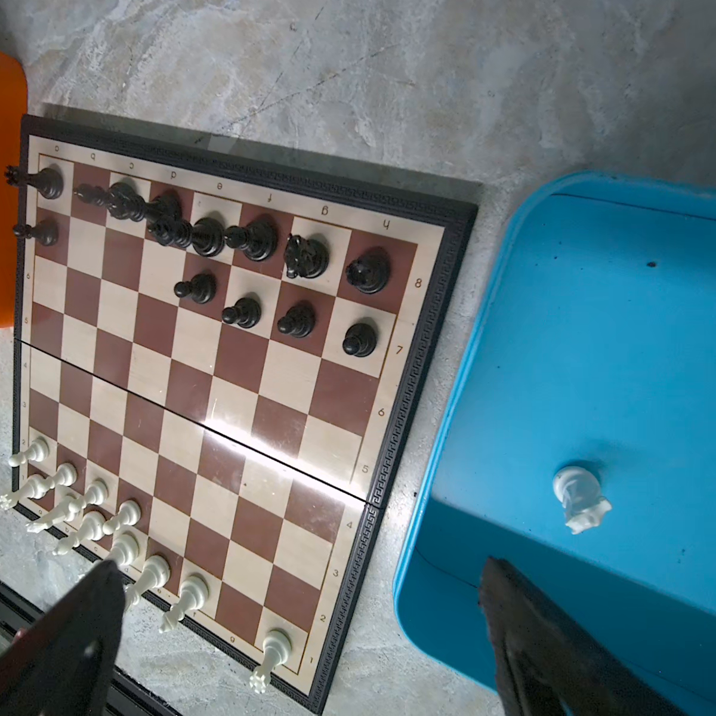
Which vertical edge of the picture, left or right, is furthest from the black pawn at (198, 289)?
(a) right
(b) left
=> a
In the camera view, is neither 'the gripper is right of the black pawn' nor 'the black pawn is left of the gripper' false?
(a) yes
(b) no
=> a
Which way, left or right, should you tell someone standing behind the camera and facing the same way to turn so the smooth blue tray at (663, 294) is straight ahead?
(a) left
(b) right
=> b
